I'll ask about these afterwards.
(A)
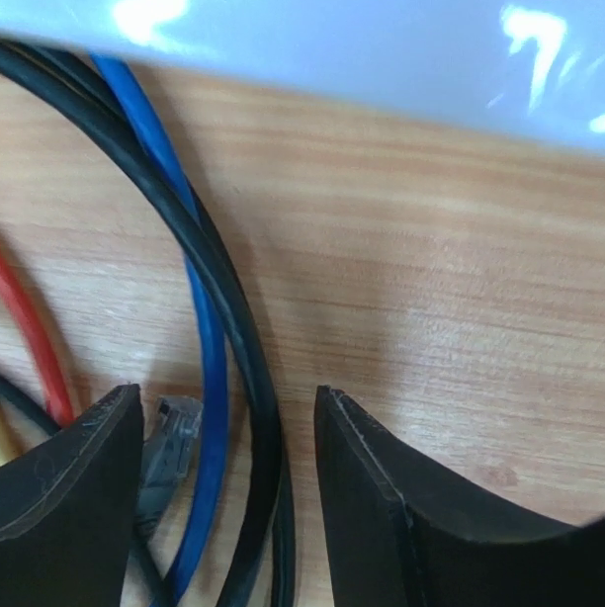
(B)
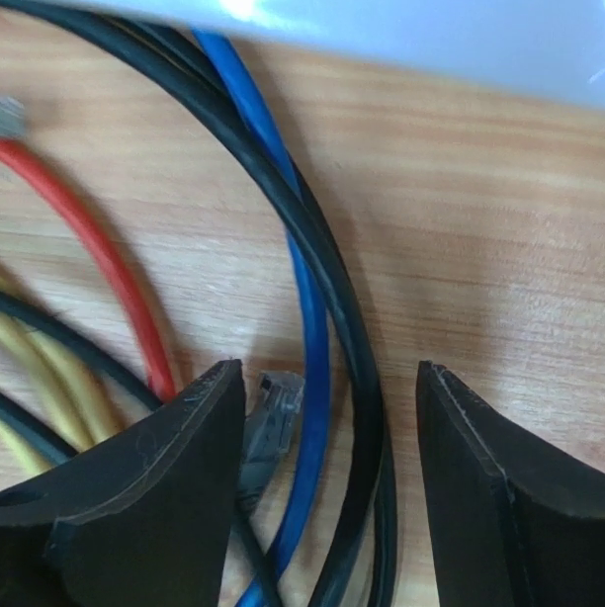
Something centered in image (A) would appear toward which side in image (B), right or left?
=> right
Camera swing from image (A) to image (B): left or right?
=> left
